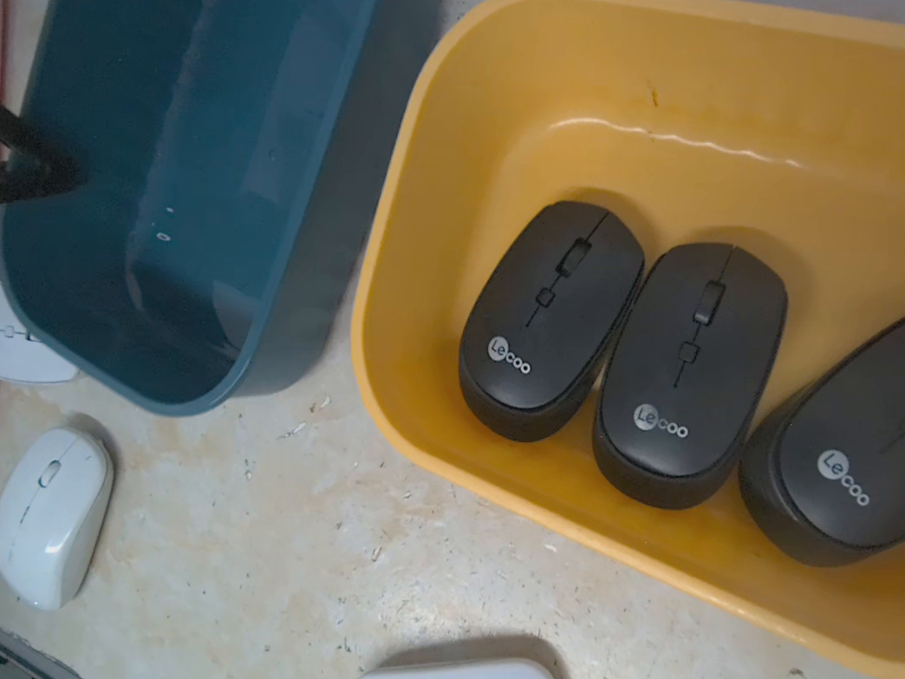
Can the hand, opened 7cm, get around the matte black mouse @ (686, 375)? yes
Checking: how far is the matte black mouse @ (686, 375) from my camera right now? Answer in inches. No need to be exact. The matte black mouse @ (686, 375) sits about 8in away.
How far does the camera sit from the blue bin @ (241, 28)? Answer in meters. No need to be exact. It's about 0.31m away.
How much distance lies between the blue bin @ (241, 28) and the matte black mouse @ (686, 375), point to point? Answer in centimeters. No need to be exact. approx 29cm
